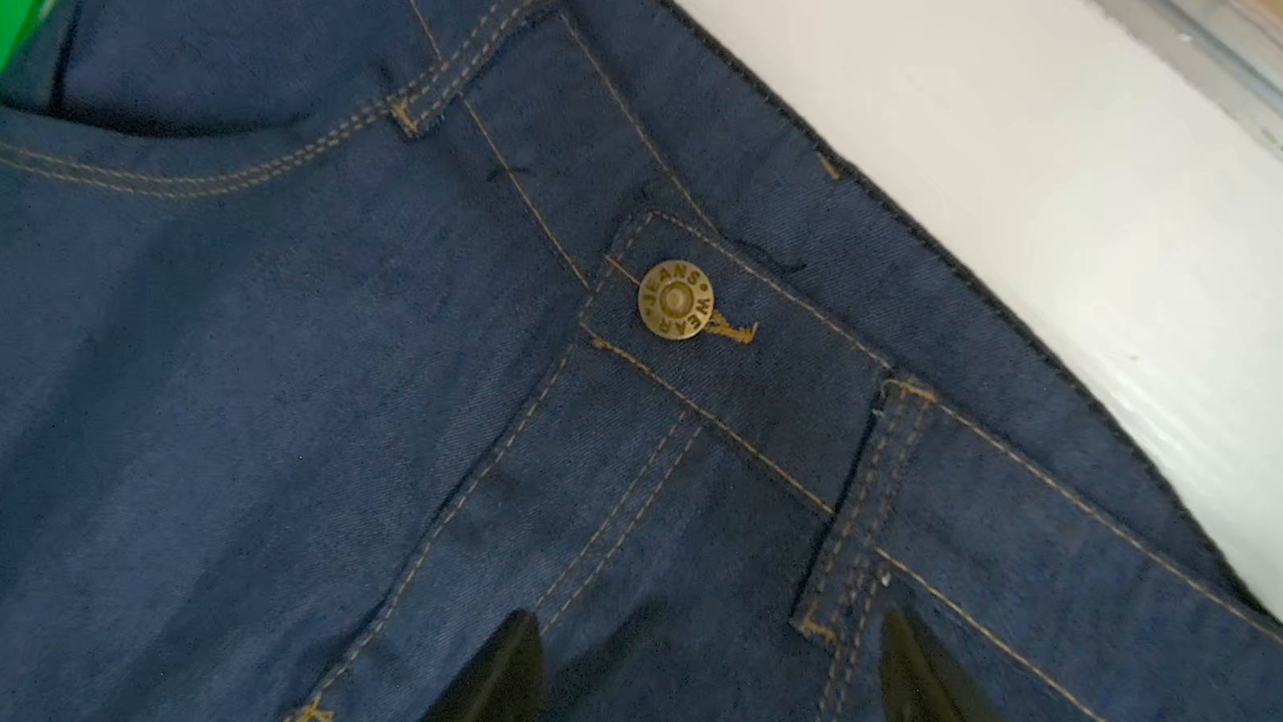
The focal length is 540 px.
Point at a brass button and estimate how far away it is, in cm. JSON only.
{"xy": [677, 289], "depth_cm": 14.6}
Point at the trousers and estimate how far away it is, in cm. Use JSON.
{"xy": [310, 414], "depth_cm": 14.6}
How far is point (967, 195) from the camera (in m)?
0.155
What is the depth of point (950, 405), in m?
0.142
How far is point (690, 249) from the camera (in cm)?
14.7
